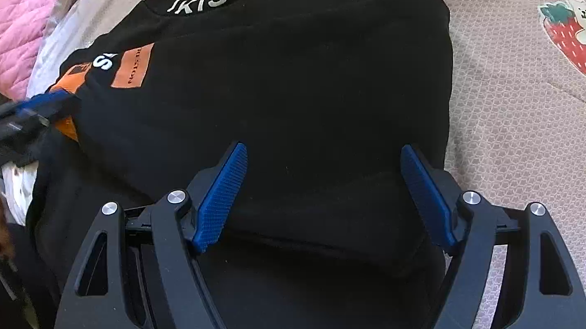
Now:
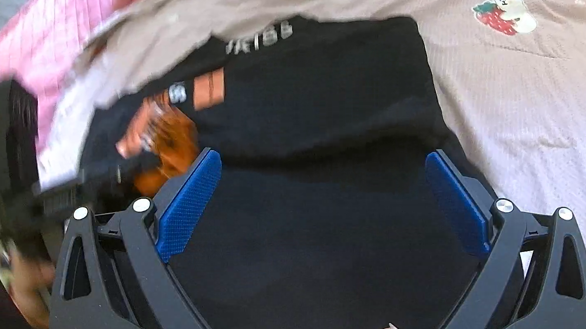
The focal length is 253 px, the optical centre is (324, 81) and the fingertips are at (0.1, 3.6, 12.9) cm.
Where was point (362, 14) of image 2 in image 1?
out of view
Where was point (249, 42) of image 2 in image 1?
[194, 3]
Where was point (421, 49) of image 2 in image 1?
[445, 59]
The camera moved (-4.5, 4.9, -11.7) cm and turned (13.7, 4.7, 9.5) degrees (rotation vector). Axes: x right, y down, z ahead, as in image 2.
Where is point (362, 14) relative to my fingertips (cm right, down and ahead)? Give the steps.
Match in image 1: out of view, so can't triangulate
Estimated depth ≈ 32.8 cm
Right of the camera ≈ 5.2 cm
Down from the camera ≈ -9.0 cm
From the fingertips = (right, down, depth) − fingertips = (5.2, -9.0, 32.8) − (0.1, 3.6, 12.9) = (5.1, -12.6, 19.9) cm
Between the fingers? no
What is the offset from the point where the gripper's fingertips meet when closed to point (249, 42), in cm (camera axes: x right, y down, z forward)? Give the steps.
Match in image 1: (194, 3)
Lens distortion: too large to triangulate
Estimated depth ≈ 32.4 cm
Right of the camera ≈ -10.0 cm
Down from the camera ≈ -5.3 cm
From the fingertips = (right, down, depth) − fingertips = (-10.0, -5.3, 32.4) − (0.1, 3.6, 12.9) = (-10.1, -8.9, 19.5) cm
Between the fingers? no
